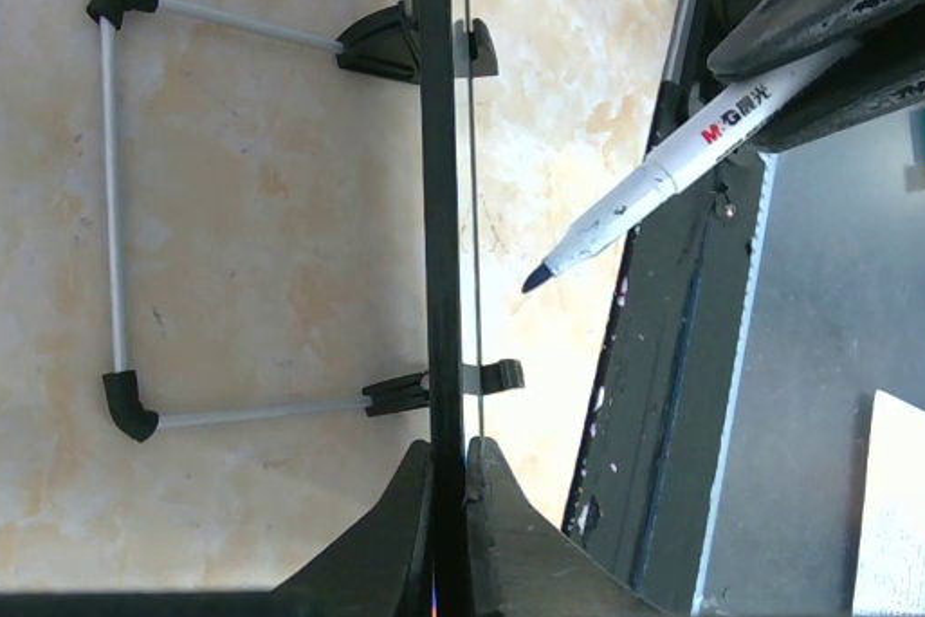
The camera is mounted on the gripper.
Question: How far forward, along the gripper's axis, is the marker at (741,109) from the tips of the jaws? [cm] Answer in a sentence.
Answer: Measured along the approach axis, the fingertips are short of the marker at (741,109) by 5.1 cm.

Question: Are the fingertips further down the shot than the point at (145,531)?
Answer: No.

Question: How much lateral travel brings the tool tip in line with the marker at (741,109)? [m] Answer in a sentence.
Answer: Relative to the jaws, the side-to-side position of the marker at (741,109) is 0.055 m to the right.

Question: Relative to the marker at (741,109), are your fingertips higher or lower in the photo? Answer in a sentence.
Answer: In the photo, the fingertips appear lower than the marker at (741,109).

